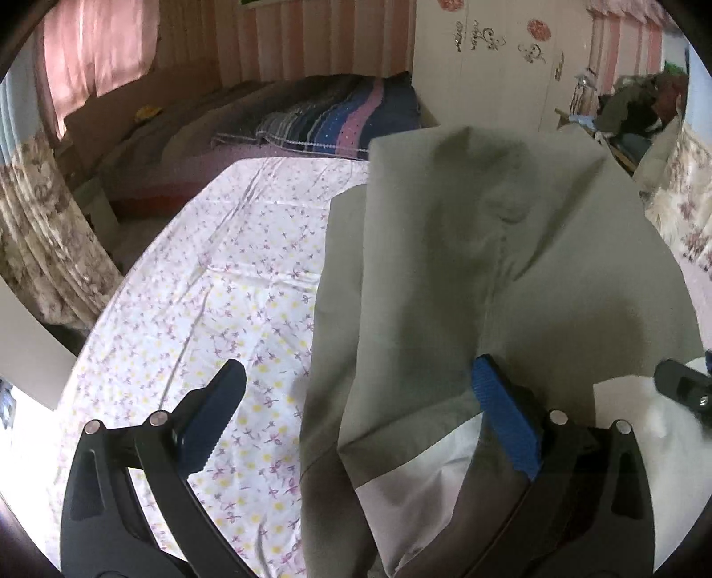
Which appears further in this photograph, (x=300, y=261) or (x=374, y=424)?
(x=300, y=261)

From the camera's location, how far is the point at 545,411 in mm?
63

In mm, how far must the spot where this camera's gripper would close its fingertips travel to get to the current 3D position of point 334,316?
27

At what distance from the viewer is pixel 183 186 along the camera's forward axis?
46.61 inches

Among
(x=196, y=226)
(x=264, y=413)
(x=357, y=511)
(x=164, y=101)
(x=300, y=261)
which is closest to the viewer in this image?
(x=357, y=511)

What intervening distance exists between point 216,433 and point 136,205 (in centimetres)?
194.7

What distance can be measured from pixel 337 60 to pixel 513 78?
1.70 metres

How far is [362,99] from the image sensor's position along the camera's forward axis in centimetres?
129.6

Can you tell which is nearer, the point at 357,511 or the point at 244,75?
the point at 357,511

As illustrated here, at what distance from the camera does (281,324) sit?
15.6 cm

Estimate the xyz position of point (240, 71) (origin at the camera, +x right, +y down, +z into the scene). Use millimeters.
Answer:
(-1307, -2396, 2181)

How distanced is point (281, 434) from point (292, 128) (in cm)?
113.7

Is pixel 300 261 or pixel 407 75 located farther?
pixel 407 75

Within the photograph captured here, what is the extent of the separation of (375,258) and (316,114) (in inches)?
47.31

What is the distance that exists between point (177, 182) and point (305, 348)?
58.51 inches

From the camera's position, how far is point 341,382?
0.409 feet

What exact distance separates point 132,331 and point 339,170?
250 mm

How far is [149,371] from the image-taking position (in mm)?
129

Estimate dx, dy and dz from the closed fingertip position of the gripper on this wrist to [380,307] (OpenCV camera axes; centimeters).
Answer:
(0.9, -2.6, -2.6)

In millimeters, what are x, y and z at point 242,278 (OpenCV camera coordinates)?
(-79, -5, 179)

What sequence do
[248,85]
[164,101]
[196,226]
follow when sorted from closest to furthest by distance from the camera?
[196,226] < [164,101] < [248,85]

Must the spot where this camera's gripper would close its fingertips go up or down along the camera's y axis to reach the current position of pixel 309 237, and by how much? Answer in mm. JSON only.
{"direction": "up", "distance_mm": 71}

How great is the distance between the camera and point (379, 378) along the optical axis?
3.99 inches

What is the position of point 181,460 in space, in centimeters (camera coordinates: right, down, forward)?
(-4.7, 4.7, 5.1)

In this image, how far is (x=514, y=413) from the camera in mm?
68

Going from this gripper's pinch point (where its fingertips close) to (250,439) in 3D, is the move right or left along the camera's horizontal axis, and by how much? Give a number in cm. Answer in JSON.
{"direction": "left", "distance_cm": 5.1}

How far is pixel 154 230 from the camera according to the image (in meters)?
1.35
